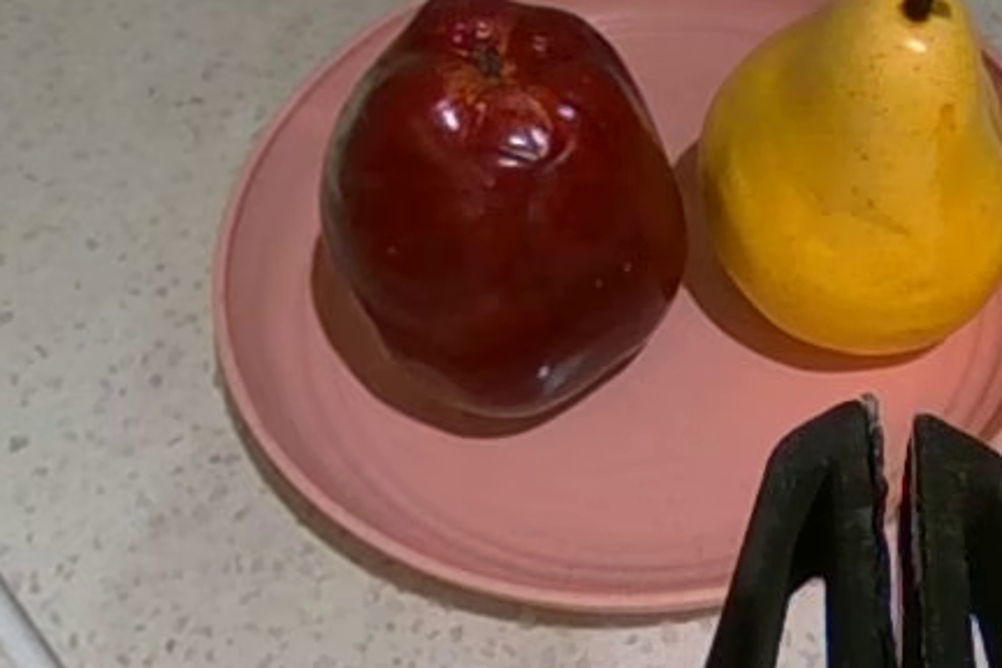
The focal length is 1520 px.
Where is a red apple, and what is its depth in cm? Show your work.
Pixel: (499, 191)
Edge pixels: (394, 40), (614, 370)
Size in the image = sqrt((614 - 394)^2 + (370 - 40)^2) = 397 px
Real size: about 7.8 cm
Distance from the camera = focal length * real size / size in the image = 1520 * 7.8 / 397 = 29.9 cm
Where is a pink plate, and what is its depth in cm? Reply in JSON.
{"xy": [571, 516], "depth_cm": 33.1}
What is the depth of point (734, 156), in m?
0.331
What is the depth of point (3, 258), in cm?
37.4
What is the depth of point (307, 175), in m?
0.360
